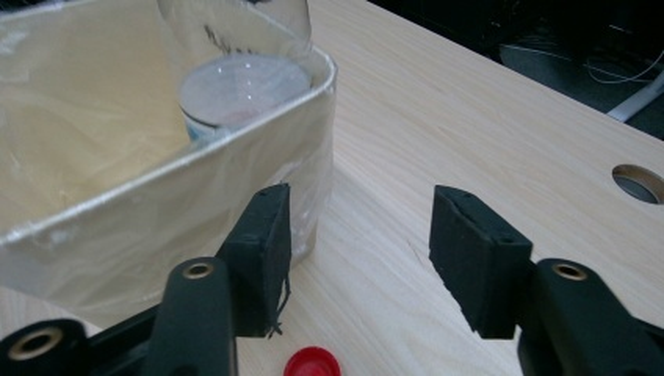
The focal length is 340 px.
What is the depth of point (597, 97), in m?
1.483
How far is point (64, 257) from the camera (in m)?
0.103
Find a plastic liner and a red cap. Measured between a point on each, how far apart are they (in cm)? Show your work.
Plastic liner: pixel (126, 198), depth ≈ 10.6 cm
Red cap: pixel (307, 356), depth ≈ 20.2 cm
Offset in the image plane ≈ 10.9 cm
Depth offset = 20.2 - 10.6 = 9.6 cm
Distance = √(offset in the image plane² + depth offset²) = √(10.9² + 9.6²) = 14.5 cm
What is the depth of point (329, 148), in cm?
17.1
